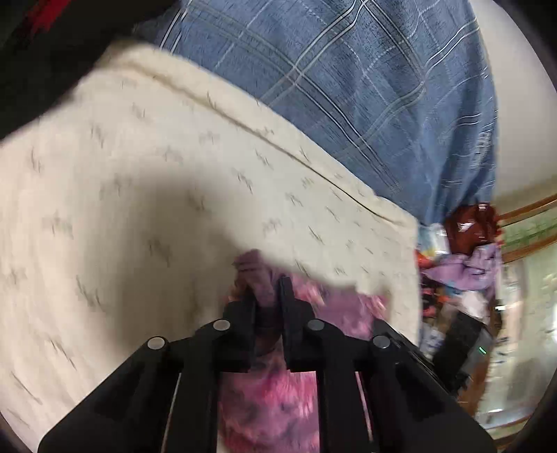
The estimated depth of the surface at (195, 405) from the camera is 42mm.
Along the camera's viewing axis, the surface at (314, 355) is 69mm out.
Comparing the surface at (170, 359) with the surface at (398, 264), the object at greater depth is the surface at (398, 264).
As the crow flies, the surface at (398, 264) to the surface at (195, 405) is 499mm.
